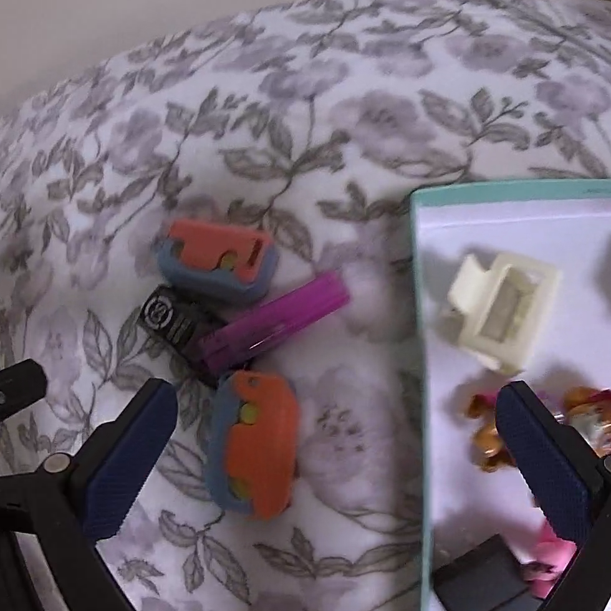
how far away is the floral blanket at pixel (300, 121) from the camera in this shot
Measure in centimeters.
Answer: about 26.1 cm
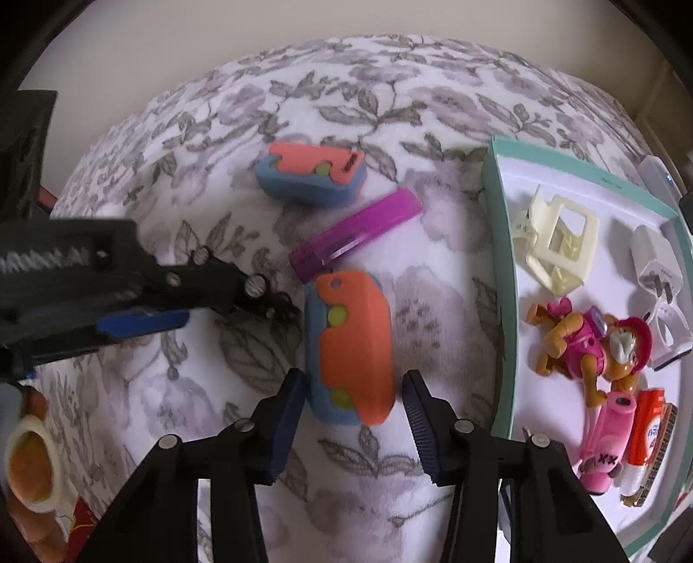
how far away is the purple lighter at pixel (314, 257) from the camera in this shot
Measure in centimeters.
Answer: about 14.0 cm
